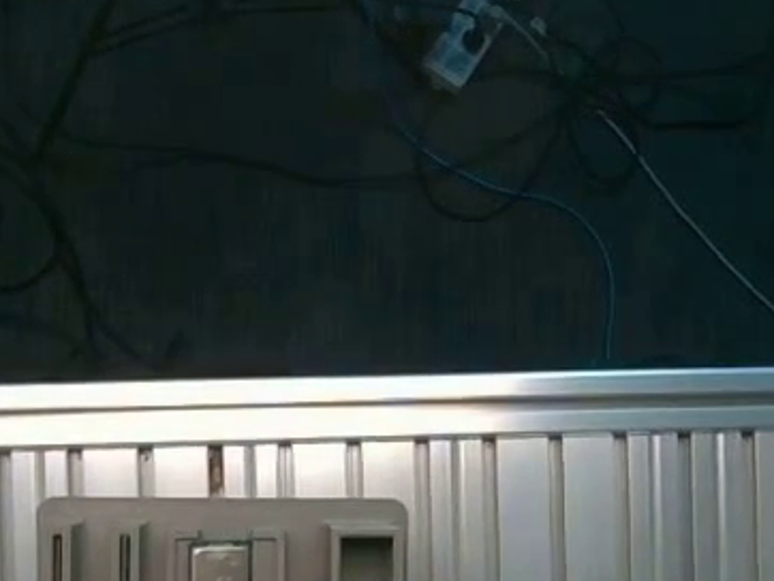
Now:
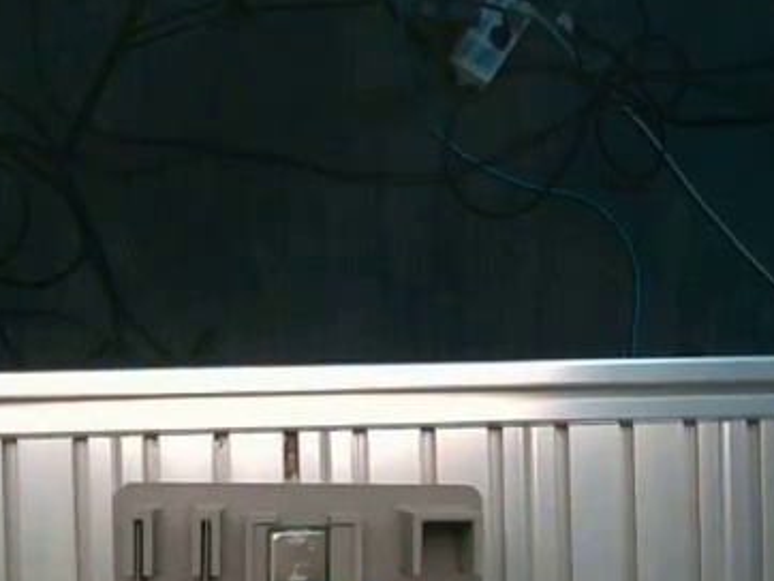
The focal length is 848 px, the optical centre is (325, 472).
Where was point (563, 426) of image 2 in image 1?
[491, 439]
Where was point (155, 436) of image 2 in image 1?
[78, 451]
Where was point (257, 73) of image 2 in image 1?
[230, 77]
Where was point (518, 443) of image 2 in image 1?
[445, 456]
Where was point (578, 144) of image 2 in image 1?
[552, 148]
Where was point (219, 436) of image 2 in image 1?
[143, 450]
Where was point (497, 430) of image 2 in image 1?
[424, 444]
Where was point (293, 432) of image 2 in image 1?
[218, 446]
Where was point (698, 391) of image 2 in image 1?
[629, 404]
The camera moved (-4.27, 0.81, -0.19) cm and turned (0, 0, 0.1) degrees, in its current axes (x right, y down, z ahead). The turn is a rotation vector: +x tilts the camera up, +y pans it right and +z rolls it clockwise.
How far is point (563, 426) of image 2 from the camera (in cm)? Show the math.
Match in image 1: (491, 439)
Lens distortion: small
Without the rotation = (491, 439) rotated by (0, 0, -0.1) degrees = (491, 439)
Parallax in x = 491 - 563 = -72 px
Pixels from centre = 491 - 325 = 166 px
Depth = (focal length * move right - pixels from centre * move ahead) / parallax = (848 * (-4.27) - 166 * (-0.19)) / (-72) = (-3620.96 - (-31.54)) / (-72) = -3589.42 / (-72) = 49.9 cm
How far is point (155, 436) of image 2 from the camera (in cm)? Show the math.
Match in image 1: (78, 451)
Lens distortion: small
Without the rotation = (78, 451) rotated by (0, 0, -0.1) degrees = (78, 451)
Parallax in x = 78 - 155 = -77 px
Pixels from centre = 78 - 325 = -247 px
Depth = (focal length * move right - pixels from centre * move ahead) / parallax = (848 * (-4.27) - (-247) * (-0.19)) / (-77) = (-3620.96 - 46.93) / (-77) = -3667.89 / (-77) = 47.6 cm
